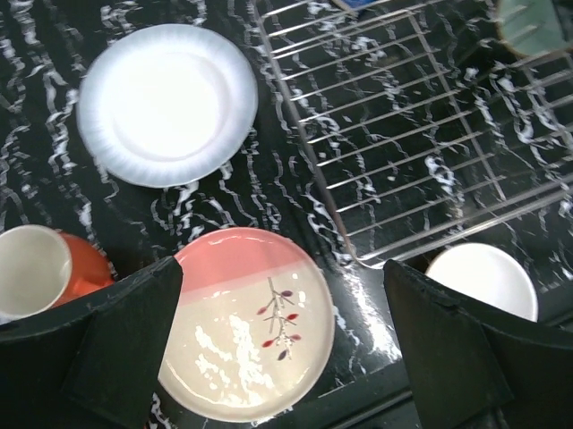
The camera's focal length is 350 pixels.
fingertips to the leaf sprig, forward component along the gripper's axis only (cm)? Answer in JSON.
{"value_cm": 8.4}

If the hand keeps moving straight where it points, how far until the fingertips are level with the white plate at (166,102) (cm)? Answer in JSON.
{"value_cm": 30.9}

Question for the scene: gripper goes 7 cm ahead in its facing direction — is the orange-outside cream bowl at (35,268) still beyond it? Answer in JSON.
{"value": true}

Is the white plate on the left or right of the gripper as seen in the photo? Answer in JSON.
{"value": "left"}

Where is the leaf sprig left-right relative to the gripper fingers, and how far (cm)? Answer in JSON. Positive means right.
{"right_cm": -0.8}

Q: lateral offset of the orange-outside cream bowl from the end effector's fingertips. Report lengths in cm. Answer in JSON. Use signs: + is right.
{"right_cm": -26.3}

